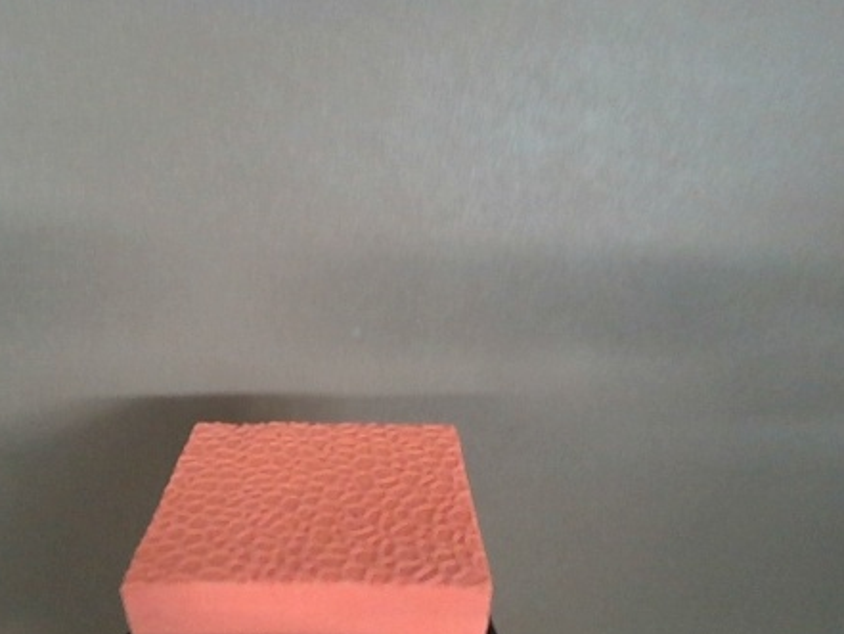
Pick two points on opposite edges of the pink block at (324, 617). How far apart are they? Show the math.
Actual size ≈ 5.8 cm
Edges: (129, 617), (487, 617)
Size in pixels = 487 - 129 = 358 px
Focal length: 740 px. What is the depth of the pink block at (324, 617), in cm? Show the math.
Depth = focal length × actual size / size in pixels = 740 × 5.8 / 358 = 12.0 cm
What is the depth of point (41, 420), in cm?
20.8
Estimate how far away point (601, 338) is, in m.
0.237
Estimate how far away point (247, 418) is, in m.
0.220
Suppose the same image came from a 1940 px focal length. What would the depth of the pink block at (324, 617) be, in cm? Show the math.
Depth = focal length × actual size / size in pixels = 1940 × 5.8 / 358 = 31.4 cm
